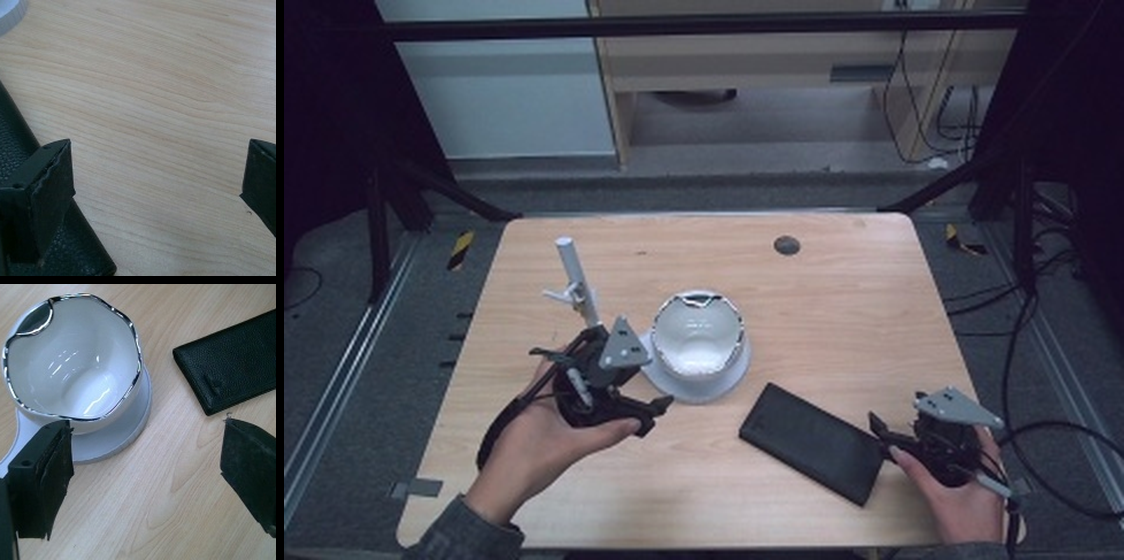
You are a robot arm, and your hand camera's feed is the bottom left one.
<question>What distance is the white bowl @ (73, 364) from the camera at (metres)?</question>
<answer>0.294 metres, roughly.</answer>
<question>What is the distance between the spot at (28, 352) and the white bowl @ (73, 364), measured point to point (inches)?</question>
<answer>~2.6 inches</answer>
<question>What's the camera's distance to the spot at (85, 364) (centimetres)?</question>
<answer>30.2 centimetres.</answer>
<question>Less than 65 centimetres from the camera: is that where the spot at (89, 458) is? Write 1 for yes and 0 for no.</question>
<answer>1</answer>
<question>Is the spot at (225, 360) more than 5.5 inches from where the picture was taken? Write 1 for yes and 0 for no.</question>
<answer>1</answer>
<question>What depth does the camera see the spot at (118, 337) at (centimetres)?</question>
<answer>It's roughly 26.8 centimetres from the lens.</answer>
